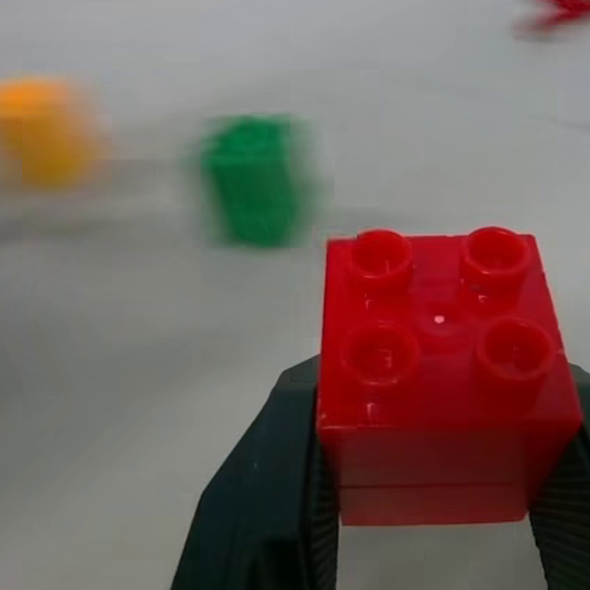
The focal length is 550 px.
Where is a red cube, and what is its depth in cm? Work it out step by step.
Position in the image: (449, 409)
Opposite edges: (320, 379), (569, 373)
Apparent size = sqrt((569 - 320)^2 + (379 - 373)^2) = 249 px
True size: about 3.1 cm
Distance = focal length * true size / apparent size = 550 * 3.1 / 249 = 6.8 cm
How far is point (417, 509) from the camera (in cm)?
8.2
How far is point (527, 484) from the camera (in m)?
0.08
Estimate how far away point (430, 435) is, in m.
0.07
